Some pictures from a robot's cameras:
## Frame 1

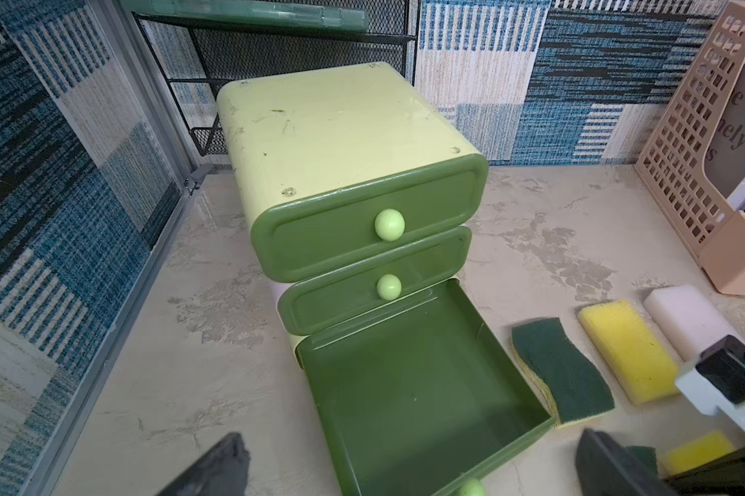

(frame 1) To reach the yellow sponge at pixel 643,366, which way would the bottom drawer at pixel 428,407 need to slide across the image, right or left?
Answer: Right.
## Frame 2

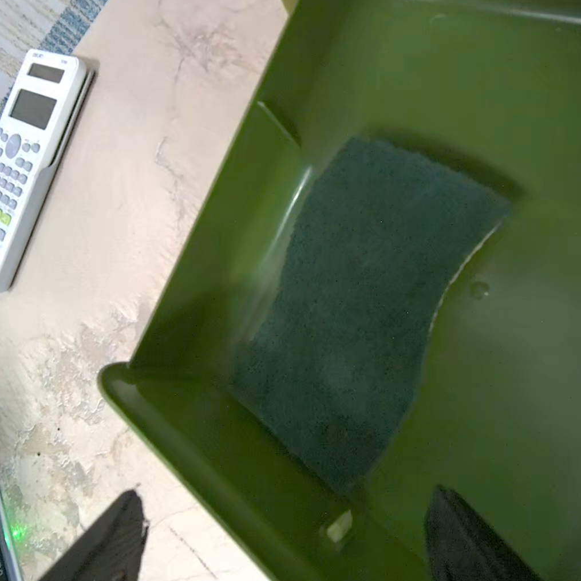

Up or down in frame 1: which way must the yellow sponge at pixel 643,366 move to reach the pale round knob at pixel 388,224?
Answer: Up.
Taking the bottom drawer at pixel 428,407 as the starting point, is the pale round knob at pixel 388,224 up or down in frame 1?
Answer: Up.
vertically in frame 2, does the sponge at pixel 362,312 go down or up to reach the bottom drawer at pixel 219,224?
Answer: Up.
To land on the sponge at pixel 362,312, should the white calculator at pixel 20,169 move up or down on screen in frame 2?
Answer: Down.
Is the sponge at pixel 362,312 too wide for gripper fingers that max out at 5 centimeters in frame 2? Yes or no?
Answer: Yes.
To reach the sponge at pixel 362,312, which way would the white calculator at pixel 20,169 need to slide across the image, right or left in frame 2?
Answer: Right.
